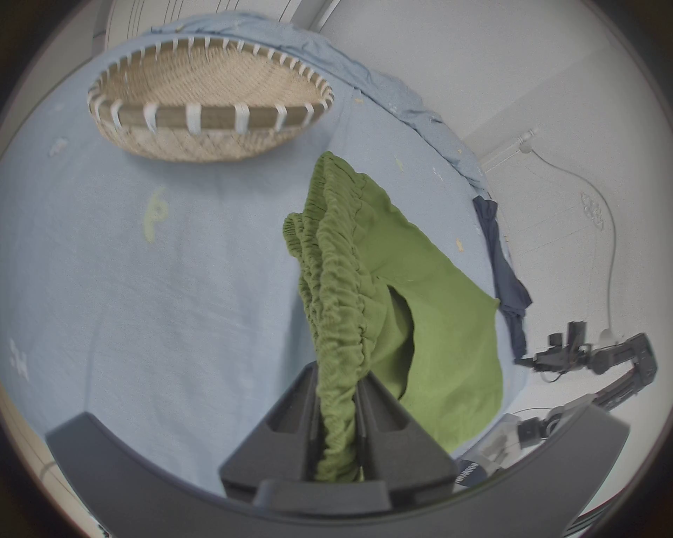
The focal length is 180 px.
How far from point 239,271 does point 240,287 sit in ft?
0.044

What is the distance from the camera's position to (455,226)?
388 millimetres

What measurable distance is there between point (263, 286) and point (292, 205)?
0.088 meters

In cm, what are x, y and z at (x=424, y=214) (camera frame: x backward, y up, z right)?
(-31.6, 10.4, 16.8)

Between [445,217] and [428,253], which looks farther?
[445,217]

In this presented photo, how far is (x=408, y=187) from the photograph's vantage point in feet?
1.045

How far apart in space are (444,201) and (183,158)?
1.667 feet

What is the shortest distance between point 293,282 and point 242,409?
10.9cm

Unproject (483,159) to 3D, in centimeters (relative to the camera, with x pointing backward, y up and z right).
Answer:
(-99.9, 82.9, 110.6)

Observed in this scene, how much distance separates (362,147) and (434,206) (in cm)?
19.7

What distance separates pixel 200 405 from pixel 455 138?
1117 millimetres

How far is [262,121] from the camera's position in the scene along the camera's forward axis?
0.094 metres

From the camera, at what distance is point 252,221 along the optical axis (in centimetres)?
15.0

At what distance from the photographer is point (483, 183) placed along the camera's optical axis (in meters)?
0.702

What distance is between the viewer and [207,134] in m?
0.082

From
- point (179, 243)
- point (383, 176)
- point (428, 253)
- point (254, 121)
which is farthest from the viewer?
point (383, 176)

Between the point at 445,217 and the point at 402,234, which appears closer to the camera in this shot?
the point at 402,234

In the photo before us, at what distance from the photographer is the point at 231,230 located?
0.139m

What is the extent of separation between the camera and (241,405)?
103mm

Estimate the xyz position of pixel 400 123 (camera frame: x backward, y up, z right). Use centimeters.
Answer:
(-47.3, 47.7, 20.8)

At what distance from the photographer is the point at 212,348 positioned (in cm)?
10.7

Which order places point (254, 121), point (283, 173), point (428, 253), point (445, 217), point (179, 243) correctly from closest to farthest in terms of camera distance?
1. point (254, 121)
2. point (179, 243)
3. point (283, 173)
4. point (428, 253)
5. point (445, 217)
